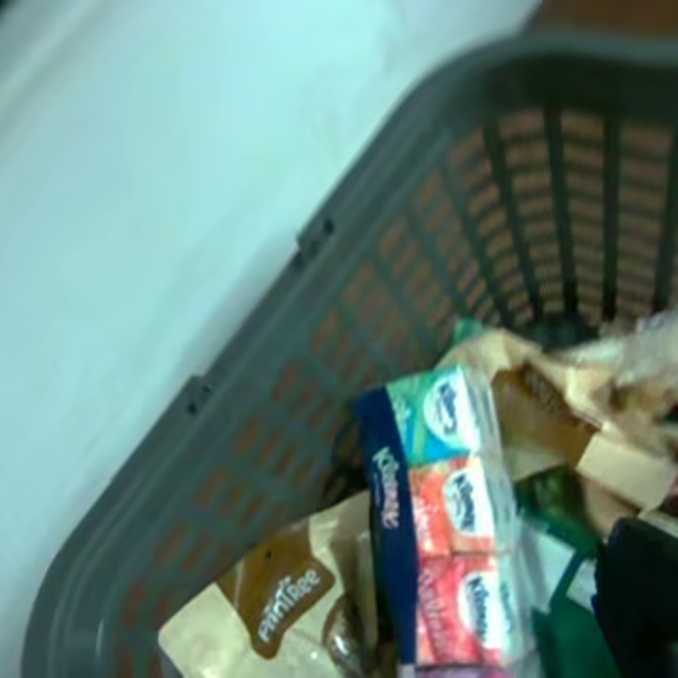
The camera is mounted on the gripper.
Query: Tell me the sideways distance I'd have to cover to line up with the container @ 605,177. (Unit: millimeters)
Result: 179 millimetres to the right
Query: The container @ 605,177: still ahead of the fingertips after they advance 200 millimetres in the direction they face? Return a boolean.
Result: true
